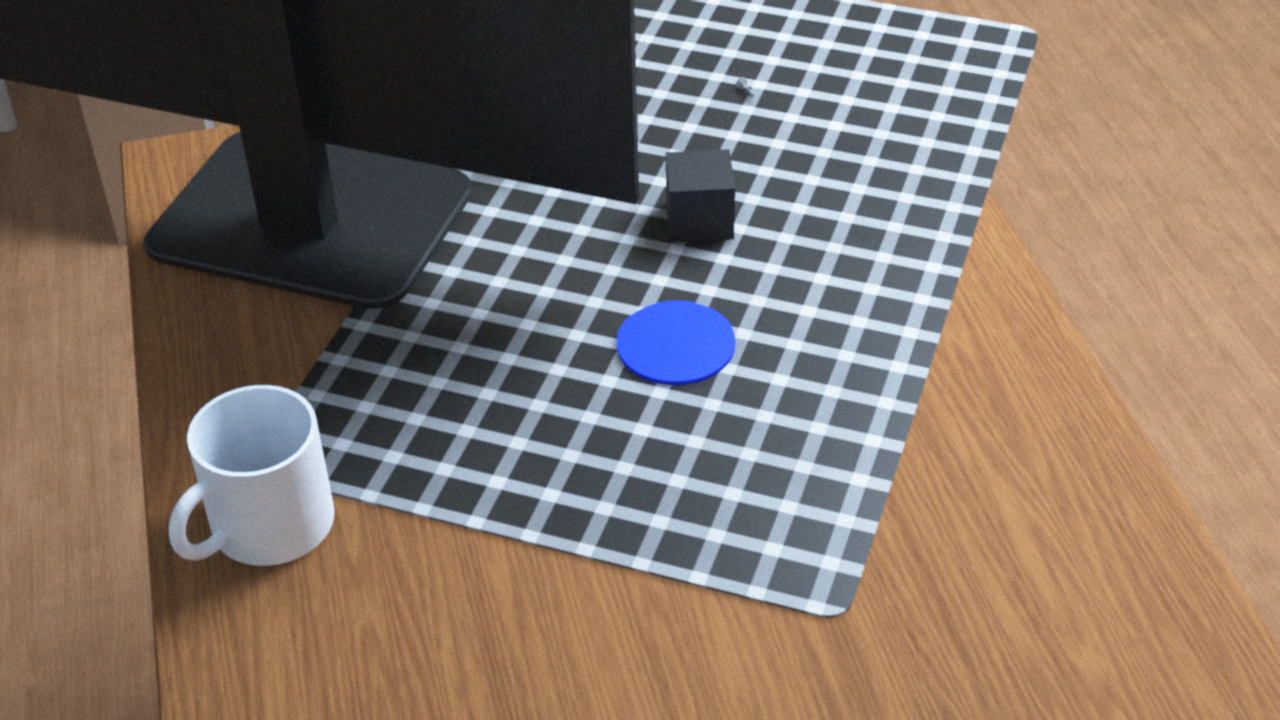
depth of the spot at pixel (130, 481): 2.2 metres
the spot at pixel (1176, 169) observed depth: 2.6 metres
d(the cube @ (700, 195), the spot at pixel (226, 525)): 0.4 metres
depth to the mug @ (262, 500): 1.1 metres
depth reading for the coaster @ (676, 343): 1.3 metres
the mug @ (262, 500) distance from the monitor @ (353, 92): 0.3 metres
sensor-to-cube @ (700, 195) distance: 1.4 metres
